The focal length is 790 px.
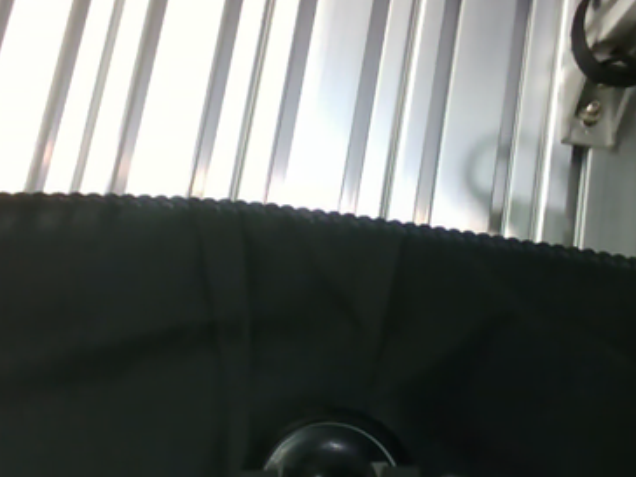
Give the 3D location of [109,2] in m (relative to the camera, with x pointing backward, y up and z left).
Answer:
(-0.427, 0.125, 0.110)

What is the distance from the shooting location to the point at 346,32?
0.431 m

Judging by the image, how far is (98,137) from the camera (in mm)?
409

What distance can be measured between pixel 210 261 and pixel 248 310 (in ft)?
0.101

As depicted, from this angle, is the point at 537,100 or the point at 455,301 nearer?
the point at 455,301

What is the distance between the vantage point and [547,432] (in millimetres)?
382

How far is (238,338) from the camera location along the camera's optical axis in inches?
15.10

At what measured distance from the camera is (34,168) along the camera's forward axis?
40.3 centimetres

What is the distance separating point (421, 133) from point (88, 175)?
17.3 cm

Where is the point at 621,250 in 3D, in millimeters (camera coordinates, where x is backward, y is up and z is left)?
(-408, -6, -158)

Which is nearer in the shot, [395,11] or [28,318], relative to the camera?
[28,318]

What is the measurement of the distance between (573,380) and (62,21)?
1.054 ft

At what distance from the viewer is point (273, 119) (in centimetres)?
41.7

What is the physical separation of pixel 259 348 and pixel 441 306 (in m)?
0.093

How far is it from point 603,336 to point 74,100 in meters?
0.295

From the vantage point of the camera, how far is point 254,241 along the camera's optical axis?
0.394 m

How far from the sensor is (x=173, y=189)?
0.405 m

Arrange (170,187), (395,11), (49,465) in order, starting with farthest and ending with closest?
(395,11), (170,187), (49,465)

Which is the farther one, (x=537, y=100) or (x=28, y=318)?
(x=537, y=100)

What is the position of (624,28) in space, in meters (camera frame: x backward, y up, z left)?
(-0.371, 0.098, -0.144)

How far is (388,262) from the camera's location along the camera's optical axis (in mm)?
397

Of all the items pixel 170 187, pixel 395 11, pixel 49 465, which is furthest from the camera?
pixel 395 11

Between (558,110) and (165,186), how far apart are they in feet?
0.698
